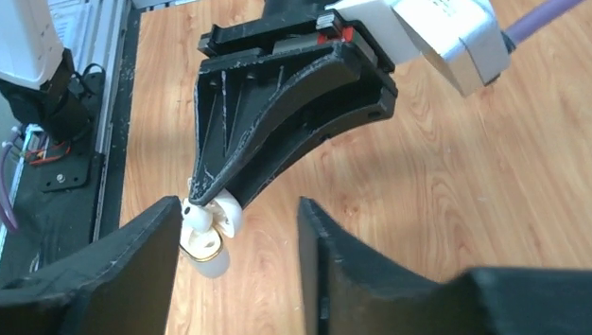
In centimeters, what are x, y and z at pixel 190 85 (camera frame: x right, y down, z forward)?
(-15.3, -11.8, 57.2)

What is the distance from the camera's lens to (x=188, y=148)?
521 millimetres

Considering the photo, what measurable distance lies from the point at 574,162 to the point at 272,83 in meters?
0.39

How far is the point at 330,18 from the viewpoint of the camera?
0.19 m

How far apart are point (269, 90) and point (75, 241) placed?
378 mm

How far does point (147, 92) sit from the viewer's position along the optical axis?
1.895ft

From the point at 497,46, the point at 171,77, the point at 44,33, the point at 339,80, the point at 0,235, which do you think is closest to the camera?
the point at 497,46

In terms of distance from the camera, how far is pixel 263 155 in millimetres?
251

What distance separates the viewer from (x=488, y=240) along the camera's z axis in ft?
1.40

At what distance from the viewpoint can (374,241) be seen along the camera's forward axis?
437mm

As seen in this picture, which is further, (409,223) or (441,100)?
(441,100)

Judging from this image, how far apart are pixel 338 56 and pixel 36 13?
33.2cm

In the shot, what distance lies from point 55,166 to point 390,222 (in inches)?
17.20

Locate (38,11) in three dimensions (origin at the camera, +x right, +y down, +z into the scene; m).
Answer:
(-0.247, -0.149, 0.358)

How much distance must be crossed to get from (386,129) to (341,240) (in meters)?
0.42

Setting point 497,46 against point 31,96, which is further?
point 31,96

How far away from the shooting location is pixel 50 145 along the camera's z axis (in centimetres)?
53.3

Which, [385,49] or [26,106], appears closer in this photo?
[385,49]

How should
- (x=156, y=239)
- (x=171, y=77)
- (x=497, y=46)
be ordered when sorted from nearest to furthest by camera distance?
1. (x=156, y=239)
2. (x=497, y=46)
3. (x=171, y=77)

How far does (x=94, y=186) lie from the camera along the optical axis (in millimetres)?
505

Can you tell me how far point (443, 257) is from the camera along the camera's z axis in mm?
423

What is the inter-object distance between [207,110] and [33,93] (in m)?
0.31

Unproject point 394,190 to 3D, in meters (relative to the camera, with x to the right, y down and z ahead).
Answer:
(0.107, 0.025, 0.463)
